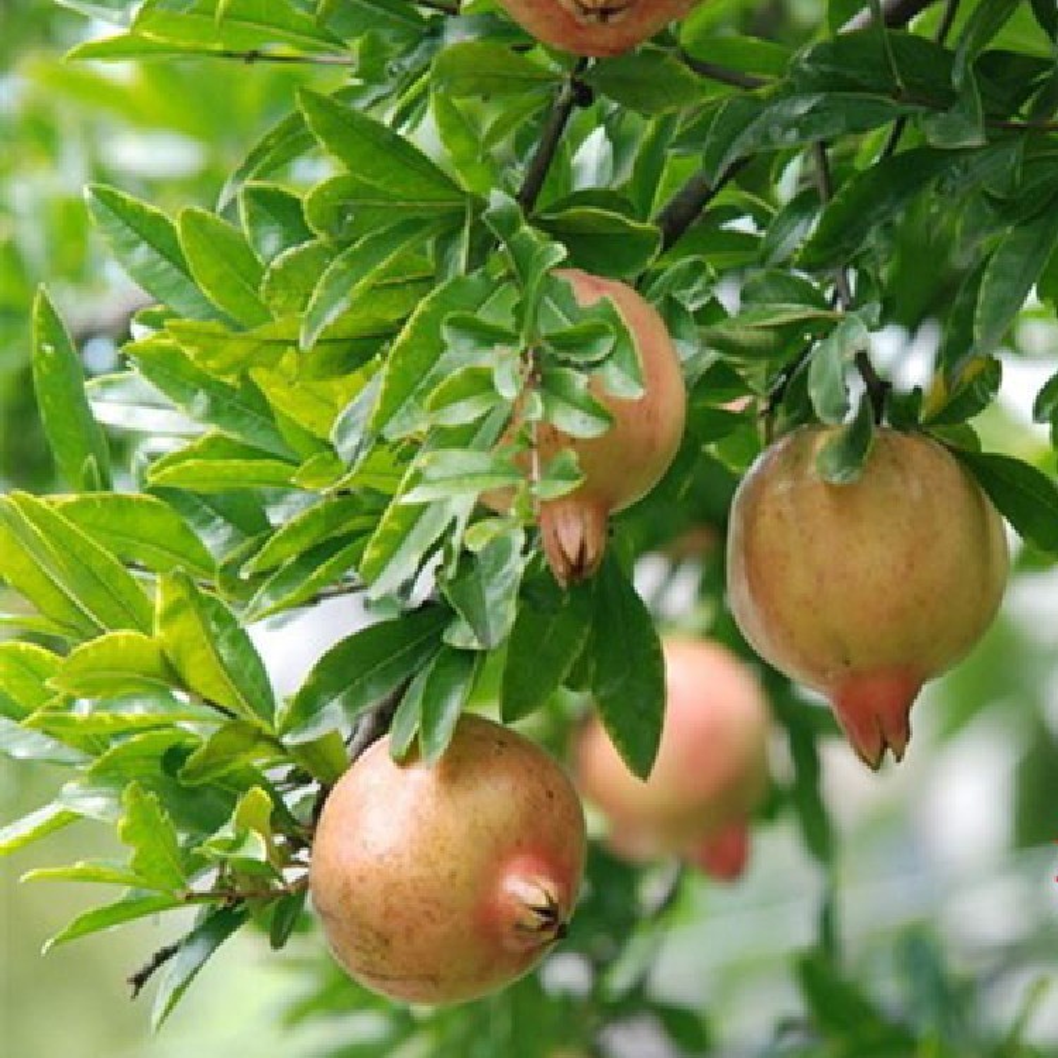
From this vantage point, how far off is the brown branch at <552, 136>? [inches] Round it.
44
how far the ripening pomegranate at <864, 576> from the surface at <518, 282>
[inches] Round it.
5
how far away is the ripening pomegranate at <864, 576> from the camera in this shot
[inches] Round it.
44
